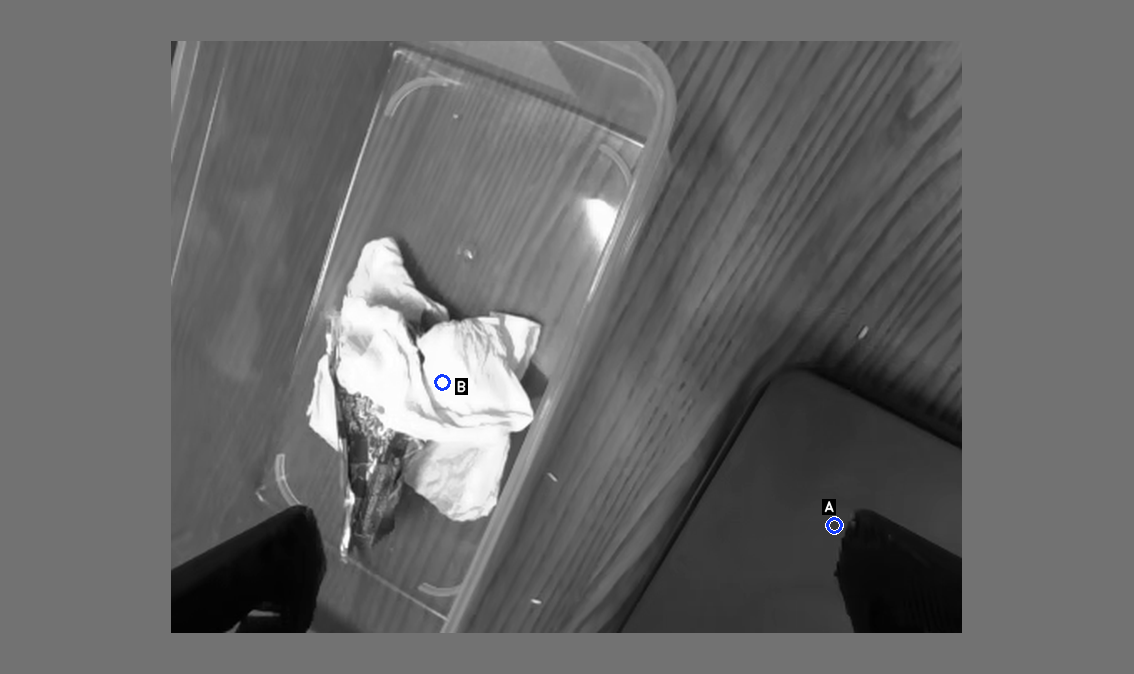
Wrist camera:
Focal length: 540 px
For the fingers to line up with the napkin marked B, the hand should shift 6.7 centimetres to the left.
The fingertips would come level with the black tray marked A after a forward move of 12.3 centimetres.
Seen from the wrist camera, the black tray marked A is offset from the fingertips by 12.0 centimetres to the right.
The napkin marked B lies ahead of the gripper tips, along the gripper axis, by 15.8 centimetres.
